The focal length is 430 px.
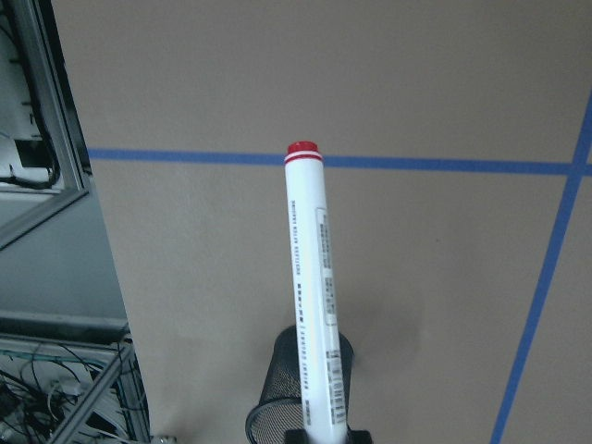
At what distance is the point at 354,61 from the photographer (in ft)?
1.019

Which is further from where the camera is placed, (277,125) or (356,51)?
(277,125)

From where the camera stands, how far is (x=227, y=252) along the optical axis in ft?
1.334

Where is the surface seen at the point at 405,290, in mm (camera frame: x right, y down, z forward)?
(101, 62, 394)

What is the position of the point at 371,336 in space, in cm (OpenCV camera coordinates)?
(7.5, 11.1, 42.6)

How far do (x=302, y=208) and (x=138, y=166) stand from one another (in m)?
0.265

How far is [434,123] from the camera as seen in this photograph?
1.055 feet

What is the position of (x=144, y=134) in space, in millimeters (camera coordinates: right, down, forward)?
(-128, -76, 364)

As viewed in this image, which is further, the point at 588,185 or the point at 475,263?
the point at 475,263

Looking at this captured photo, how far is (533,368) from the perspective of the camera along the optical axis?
0.410 meters

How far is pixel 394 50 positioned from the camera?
0.994ft

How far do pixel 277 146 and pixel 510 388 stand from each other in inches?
13.01

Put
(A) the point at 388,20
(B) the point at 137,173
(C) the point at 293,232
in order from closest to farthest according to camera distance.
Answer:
(C) the point at 293,232 < (A) the point at 388,20 < (B) the point at 137,173

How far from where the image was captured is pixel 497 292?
0.380 m

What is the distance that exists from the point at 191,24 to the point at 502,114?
23.7 centimetres

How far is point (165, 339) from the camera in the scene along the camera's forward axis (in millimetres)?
475

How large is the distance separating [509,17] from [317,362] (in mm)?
263

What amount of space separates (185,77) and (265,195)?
0.114 meters

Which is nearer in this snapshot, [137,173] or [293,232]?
[293,232]

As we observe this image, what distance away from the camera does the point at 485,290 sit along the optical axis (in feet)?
1.249

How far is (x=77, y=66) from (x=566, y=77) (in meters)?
0.367

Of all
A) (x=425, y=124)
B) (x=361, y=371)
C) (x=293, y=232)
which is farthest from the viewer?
(x=361, y=371)

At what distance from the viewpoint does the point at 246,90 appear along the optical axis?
1.092 feet
